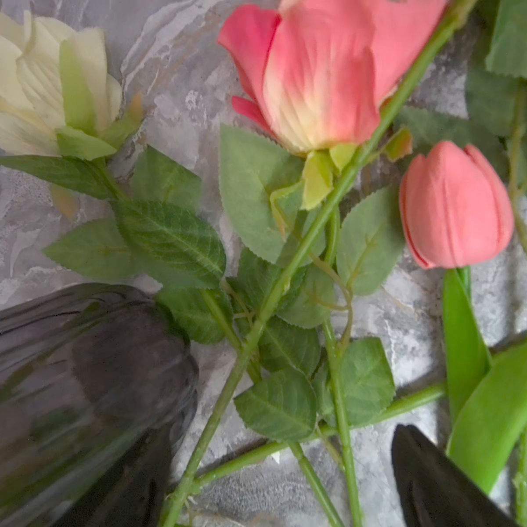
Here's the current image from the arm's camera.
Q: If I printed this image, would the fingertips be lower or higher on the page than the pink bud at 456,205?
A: Lower.
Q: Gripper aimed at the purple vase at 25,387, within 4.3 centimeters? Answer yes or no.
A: No.
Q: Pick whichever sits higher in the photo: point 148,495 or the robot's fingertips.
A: The robot's fingertips.
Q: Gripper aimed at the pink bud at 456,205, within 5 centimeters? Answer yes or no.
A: No.
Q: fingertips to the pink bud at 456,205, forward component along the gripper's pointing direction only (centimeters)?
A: About 3.6 centimeters.
